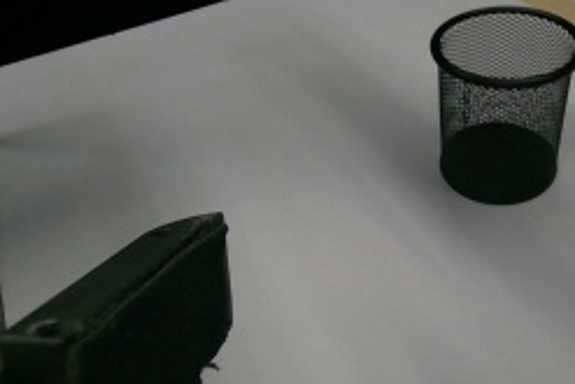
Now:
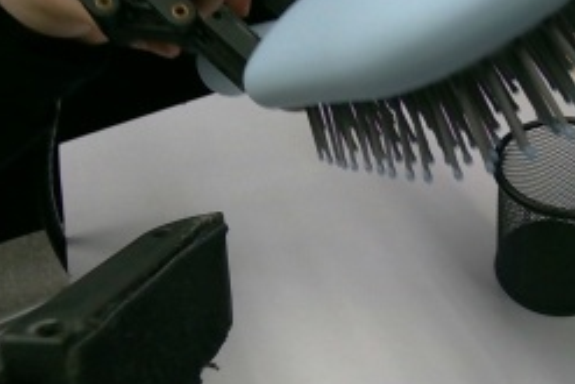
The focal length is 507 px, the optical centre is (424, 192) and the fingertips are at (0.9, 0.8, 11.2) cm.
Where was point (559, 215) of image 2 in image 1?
[498, 84]
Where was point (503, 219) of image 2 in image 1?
[444, 105]
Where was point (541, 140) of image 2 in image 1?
[480, 25]
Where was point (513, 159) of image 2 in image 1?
[451, 40]
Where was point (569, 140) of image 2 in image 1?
[507, 24]
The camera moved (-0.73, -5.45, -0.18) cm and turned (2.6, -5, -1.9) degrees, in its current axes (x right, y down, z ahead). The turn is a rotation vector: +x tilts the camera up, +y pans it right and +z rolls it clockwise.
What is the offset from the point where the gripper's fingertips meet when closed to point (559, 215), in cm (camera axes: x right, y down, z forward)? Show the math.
Same point in image 1: (498, 84)
Lens distortion: small
Corrected for the turn = (498, 84) rotated by (-2.6, 5, 1.9) degrees = (546, 109)
Disparity in y = 109 - 215 = -106 px
Pixels from centre = 109 - 192 = -83 px
Depth = (focal length × move down - pixels from centre × move ahead) / disparity = (507 × (-5.45) - (-83) × (-0.18)) / (-106) = (-2763.15 - 14.94) / (-106) = -2778.09 / (-106) = 26.2 cm
Right of the camera = (x - centre x) × depth / focal length = (559 - 424) × 26.2 / 507 = 7.0 cm
Down from the camera = (y - centre y) × depth / focal length = (215 - 192) × 26.2 / 507 = 1.2 cm
Offset = (right, down, depth) - fingertips = (7.0, 1.2, 26.2) - (0.9, 0.8, 11.2) = (6.1, 0.4, 15.0) cm
Between the fingers? no
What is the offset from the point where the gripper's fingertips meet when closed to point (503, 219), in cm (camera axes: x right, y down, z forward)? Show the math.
Same point in image 1: (444, 105)
Lens distortion: small
Corrected for the turn = (444, 105) rotated by (-2.6, 5, 1.9) degrees = (491, 129)
Disparity in y = 129 - 219 = -90 px
Pixels from centre = 129 - 192 = -63 px
Depth = (focal length × move down - pixels from centre × move ahead) / disparity = (507 × (-5.45) - (-63) × (-0.18)) / (-90) = (-2763.15 - 11.34) / (-90) = -2774.49 / (-90) = 30.8 cm
Right of the camera = (x - centre x) × depth / focal length = (503 - 424) × 30.8 / 507 = 4.8 cm
Down from the camera = (y - centre y) × depth / focal length = (219 - 192) × 30.8 / 507 = 1.6 cm
Offset = (right, down, depth) - fingertips = (4.8, 1.6, 30.8) - (0.9, 0.8, 11.2) = (3.9, 0.8, 19.6) cm
Between the fingers? no
